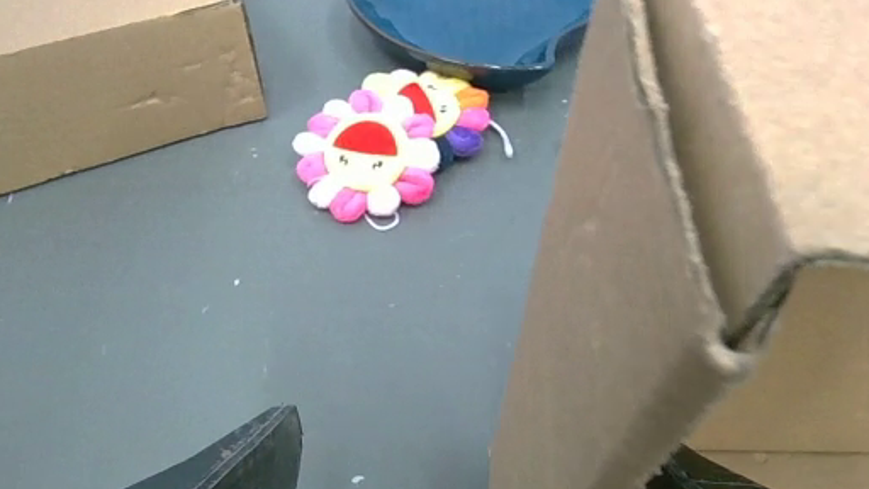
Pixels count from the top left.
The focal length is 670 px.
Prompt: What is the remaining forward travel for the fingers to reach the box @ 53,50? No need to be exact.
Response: 191 mm

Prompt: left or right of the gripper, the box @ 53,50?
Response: Left

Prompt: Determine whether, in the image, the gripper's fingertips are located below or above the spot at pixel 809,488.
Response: Above

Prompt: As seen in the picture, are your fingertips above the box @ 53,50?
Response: No

